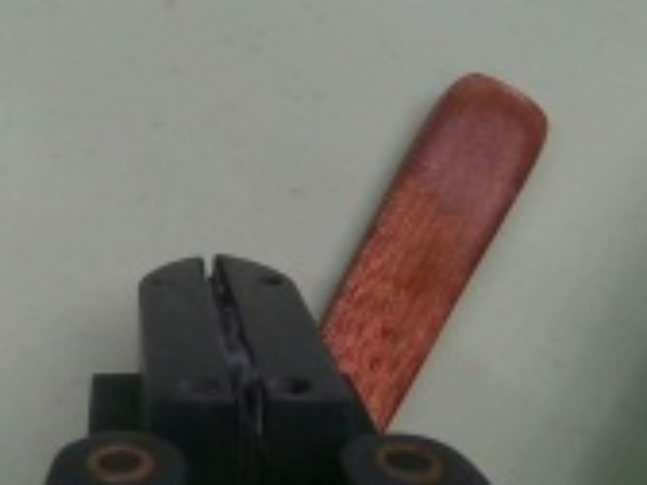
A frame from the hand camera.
* **distance camera to the brown wooden utensil handle at (448,217):** 5 inches
* **distance camera to the spot at (298,144):** 5 inches
* **distance camera to the spot at (259,186):** 5 inches
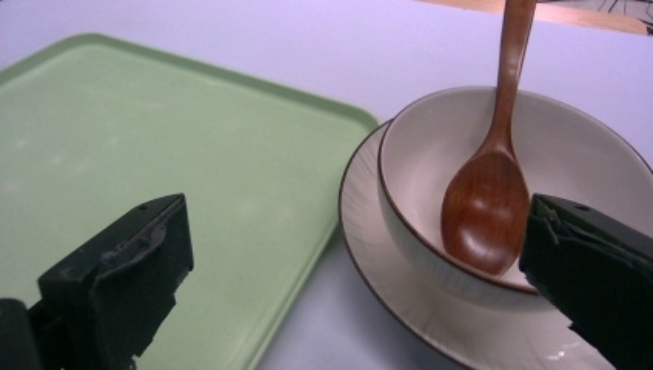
* **distance camera to the bowl at (555,154):** 7 inches
* **distance camera to the spot at (547,139):** 7 inches
* **distance camera to the spot at (159,156):** 10 inches
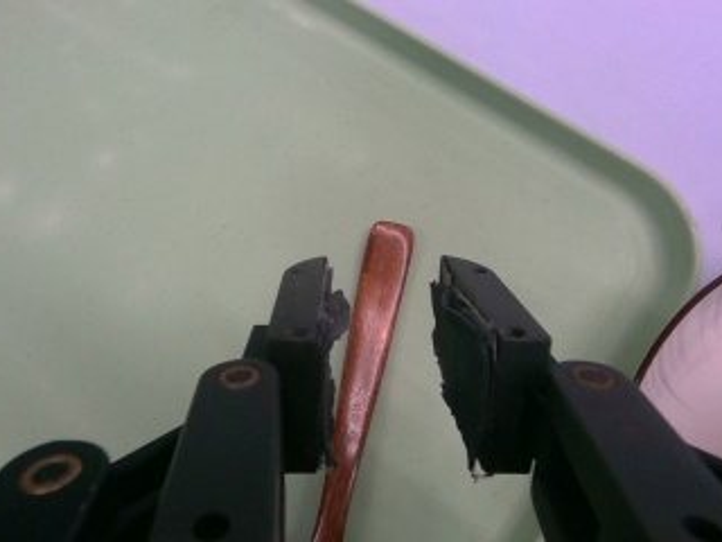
* **distance camera to the spot at (116,513):** 2 inches
* **distance camera to the spoon handle at (373,328):** 7 inches
* **distance camera to the spot at (718,220):** 7 inches
